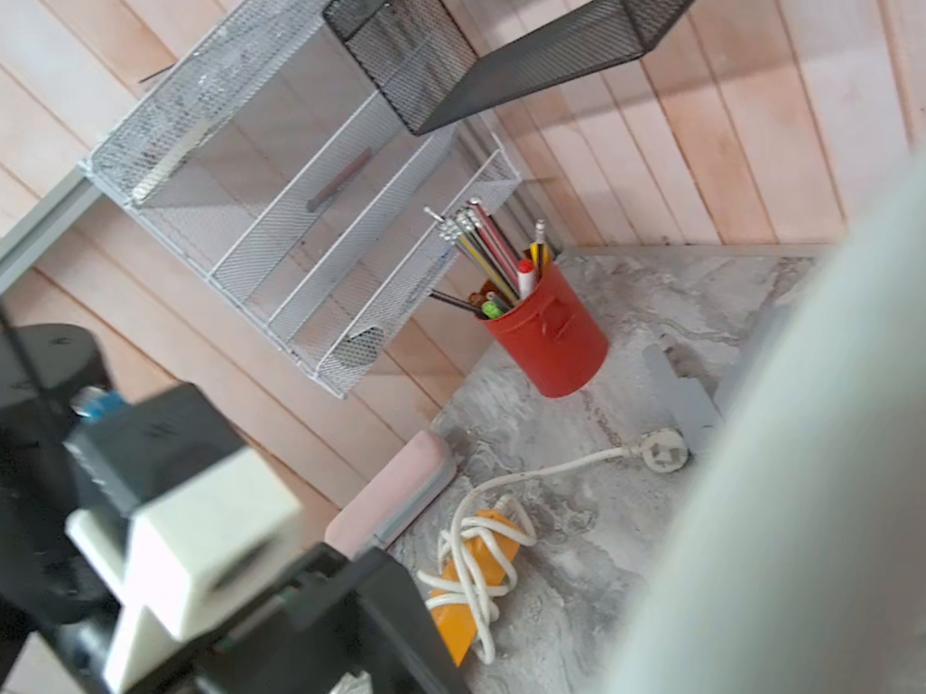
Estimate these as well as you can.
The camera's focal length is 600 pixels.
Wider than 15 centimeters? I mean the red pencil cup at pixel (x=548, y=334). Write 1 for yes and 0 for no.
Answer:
0
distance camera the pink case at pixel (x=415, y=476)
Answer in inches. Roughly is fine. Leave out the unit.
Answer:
26
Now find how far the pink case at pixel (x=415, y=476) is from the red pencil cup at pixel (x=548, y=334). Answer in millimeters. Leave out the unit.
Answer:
208
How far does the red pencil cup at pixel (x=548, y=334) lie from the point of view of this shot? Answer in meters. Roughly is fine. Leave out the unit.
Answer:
0.59
